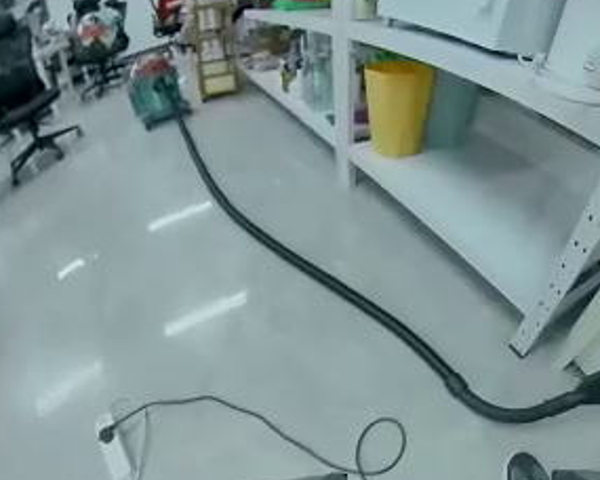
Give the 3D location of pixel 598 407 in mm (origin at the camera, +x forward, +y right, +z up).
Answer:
(478, 720, -408)

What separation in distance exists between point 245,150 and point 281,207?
2.045ft

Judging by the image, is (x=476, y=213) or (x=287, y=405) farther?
(x=476, y=213)

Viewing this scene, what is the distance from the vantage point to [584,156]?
1.11m

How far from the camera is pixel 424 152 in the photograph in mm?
1172

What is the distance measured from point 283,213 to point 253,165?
0.47m

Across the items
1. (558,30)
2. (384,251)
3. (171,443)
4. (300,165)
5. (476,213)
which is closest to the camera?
(558,30)

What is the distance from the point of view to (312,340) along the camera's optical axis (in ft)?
2.76

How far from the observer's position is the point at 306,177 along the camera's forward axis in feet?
4.91

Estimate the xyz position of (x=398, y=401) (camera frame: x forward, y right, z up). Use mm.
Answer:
(656, 206, -371)

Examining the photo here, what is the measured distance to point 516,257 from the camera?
706mm

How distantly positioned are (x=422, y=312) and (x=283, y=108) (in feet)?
6.11

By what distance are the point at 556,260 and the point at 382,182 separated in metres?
0.63

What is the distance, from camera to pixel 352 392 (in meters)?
0.70

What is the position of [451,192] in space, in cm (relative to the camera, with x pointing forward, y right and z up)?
(95.9, 46.2, 17.0)

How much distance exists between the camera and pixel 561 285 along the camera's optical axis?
48.8cm

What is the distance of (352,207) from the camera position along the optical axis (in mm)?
1277

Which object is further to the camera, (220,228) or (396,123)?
(220,228)

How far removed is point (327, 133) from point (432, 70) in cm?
56.7

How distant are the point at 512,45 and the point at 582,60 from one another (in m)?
0.15

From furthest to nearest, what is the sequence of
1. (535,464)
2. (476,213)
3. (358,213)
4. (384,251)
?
(358,213), (384,251), (476,213), (535,464)

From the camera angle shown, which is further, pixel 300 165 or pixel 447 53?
pixel 300 165

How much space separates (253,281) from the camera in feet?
3.46
